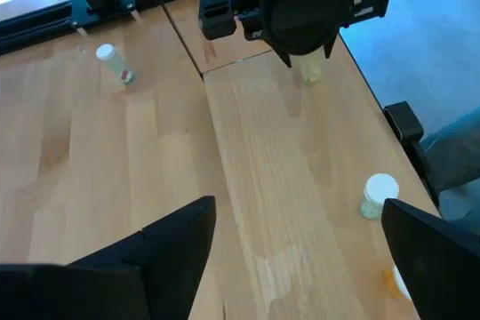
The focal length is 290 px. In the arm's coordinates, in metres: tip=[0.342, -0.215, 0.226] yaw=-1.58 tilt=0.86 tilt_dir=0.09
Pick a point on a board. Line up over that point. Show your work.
Board: pixel (271, 160)
Spot straight below the gripper: (308, 279)
Error right in the image ≈ -0.034 m
Error up in the image ≈ 0.128 m
Image right, in the arm's axes = (cos(yaw), sin(yaw)) = (cos(-1.58), sin(-1.58)) = (-0.009, -1.000)
Image up, in the arm's axes = (-sin(yaw), cos(yaw)) = (1.000, -0.009)
Move = error right * image right + error up * image up = -0.034 * (-0.009, -1.000) + 0.128 * (1.000, -0.009) = (0.128, 0.033) m
Goal = tip + move = (0.342, -0.215) + (0.128, 0.033) = (0.470, -0.182) m
Distance to move = sqrt(0.128^2 + 0.033^2) = 0.132 m
Lined up already (within 0.02 m)? 0.132 >= 0.02, so no
